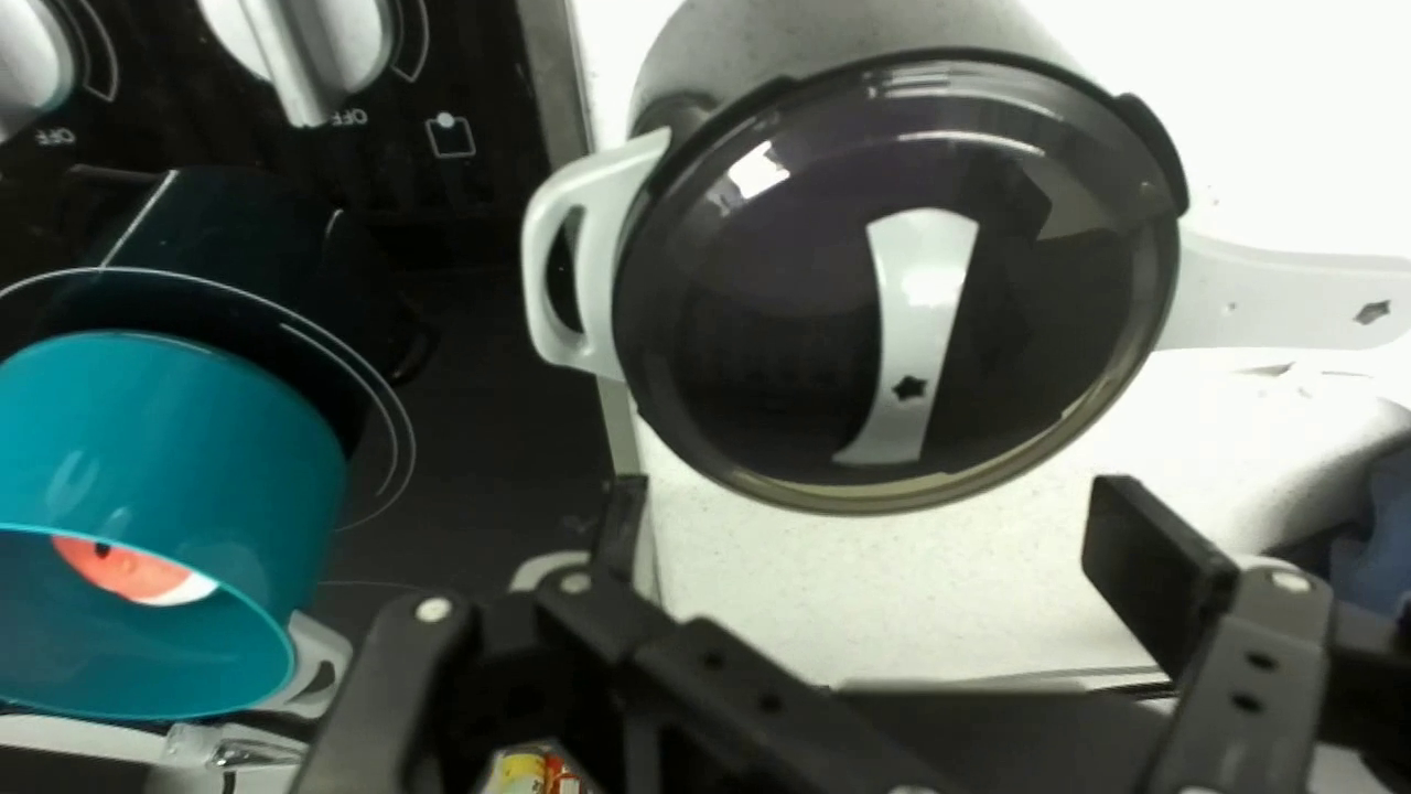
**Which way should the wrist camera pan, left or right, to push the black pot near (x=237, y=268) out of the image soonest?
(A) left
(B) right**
(B) right

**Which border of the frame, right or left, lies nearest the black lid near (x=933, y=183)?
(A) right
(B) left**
(A) right

